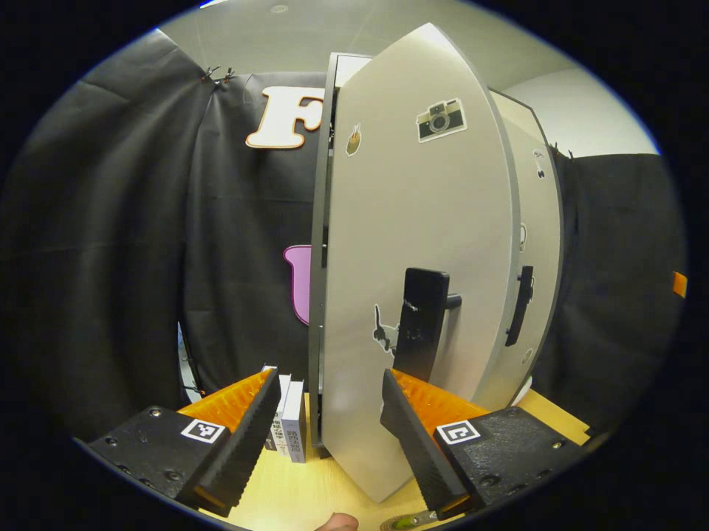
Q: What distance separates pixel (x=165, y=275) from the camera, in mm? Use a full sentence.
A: Pixel (x=165, y=275) appears at a camera distance of 457 millimeters.
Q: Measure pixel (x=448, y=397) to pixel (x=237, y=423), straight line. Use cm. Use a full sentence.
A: The distance separating pixel (x=448, y=397) and pixel (x=237, y=423) is roughly 10.2 centimeters.
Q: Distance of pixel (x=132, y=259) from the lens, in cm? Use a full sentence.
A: Pixel (x=132, y=259) is at a depth of 34.1 centimeters.
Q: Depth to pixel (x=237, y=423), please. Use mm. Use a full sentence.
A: The estimated depth of pixel (x=237, y=423) from the camera is 69 millimeters.
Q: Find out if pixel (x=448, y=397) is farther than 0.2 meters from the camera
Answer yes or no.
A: no
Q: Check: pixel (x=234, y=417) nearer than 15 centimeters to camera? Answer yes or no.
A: yes
